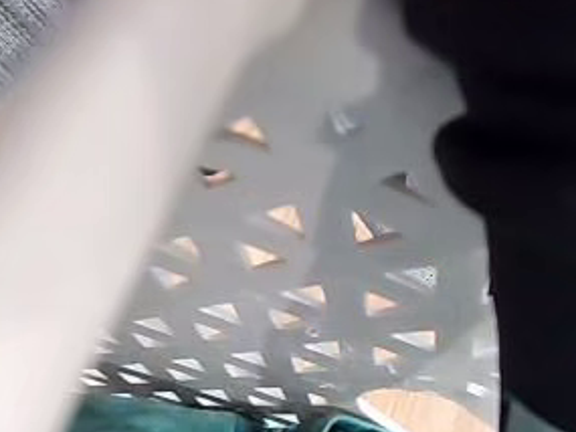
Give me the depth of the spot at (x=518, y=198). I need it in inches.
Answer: about 2.3 inches
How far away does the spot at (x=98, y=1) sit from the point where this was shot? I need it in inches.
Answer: about 2.7 inches
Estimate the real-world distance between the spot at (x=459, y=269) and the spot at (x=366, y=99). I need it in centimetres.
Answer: about 4.0 centimetres
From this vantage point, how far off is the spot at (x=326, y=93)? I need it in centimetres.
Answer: about 7.8 centimetres
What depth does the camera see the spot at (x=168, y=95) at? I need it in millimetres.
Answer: about 76 millimetres
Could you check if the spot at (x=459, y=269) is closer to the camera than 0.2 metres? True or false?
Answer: true
